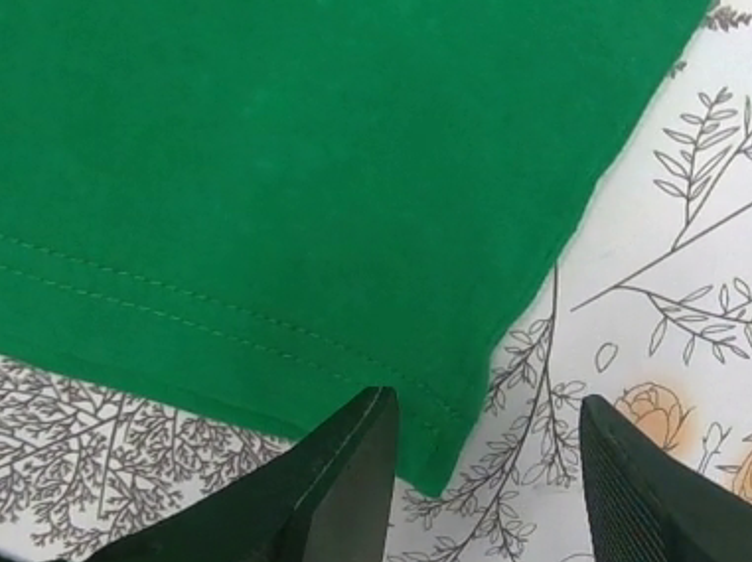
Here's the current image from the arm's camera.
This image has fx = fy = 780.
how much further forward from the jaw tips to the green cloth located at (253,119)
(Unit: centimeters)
3.8 cm.
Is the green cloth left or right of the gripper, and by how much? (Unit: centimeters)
Left: 4.3 cm.
